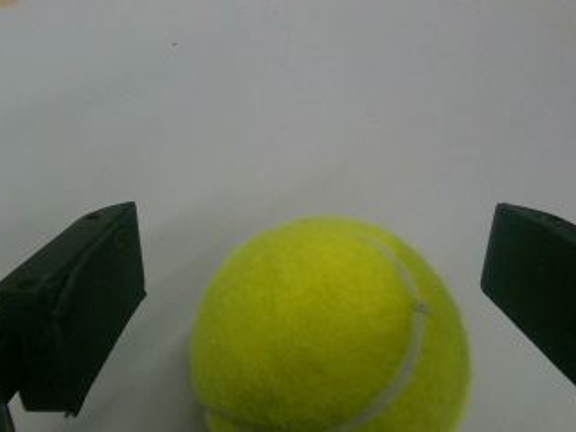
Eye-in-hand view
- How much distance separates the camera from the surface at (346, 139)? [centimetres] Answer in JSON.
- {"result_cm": 17.6}
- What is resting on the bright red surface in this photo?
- The surface is pale grey rather than bright red, and a tennis ball is on it.
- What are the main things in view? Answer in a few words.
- A tennis ball, two gripper fingers and a plain surface
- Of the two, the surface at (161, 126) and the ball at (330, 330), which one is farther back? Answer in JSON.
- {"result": "surface at (161, 126)"}
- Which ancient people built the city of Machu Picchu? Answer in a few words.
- The Inca
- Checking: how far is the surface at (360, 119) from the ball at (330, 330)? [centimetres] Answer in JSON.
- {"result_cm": 13.3}
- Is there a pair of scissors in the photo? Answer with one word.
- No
